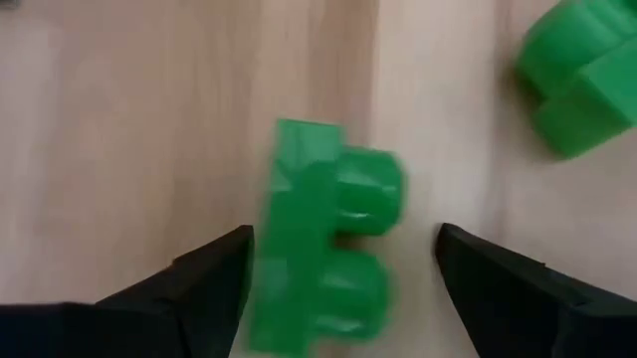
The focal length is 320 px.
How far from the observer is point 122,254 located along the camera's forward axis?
12.1 cm

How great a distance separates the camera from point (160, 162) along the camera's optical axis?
0.402ft

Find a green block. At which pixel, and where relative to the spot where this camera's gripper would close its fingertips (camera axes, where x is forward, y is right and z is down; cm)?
(323, 264), offset (-2.5, -0.9, 0.3)

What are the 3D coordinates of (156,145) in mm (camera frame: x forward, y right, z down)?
(124, -63, -13)

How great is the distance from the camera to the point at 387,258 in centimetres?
10.6

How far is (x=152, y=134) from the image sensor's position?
0.12 meters

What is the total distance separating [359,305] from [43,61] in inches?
6.37

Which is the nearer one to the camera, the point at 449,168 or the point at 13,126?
the point at 449,168

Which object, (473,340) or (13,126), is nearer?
(473,340)

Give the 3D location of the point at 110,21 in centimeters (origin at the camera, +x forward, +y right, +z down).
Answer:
(13.3, -8.7, -6.6)

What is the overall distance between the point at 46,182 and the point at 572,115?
18.7cm

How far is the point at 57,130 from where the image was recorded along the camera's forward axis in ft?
0.43

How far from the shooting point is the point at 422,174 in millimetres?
107

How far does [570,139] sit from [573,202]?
0.02 meters

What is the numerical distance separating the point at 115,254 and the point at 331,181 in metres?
0.09

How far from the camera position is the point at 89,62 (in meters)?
0.13

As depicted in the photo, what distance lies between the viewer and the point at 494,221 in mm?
103

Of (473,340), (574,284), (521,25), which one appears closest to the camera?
(574,284)
